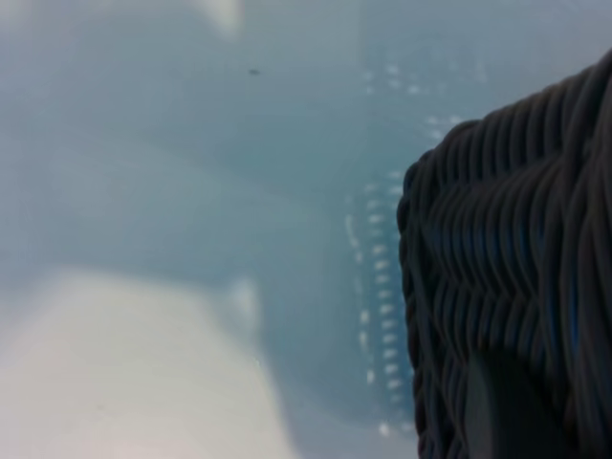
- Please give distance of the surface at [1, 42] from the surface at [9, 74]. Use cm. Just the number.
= 1.3
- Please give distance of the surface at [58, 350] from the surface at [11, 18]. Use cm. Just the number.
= 13.1
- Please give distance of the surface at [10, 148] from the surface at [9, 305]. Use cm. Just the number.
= 6.0
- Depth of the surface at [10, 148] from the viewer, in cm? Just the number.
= 19.1
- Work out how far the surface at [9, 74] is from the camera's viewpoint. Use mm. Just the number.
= 192
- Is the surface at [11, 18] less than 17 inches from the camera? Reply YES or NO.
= YES.
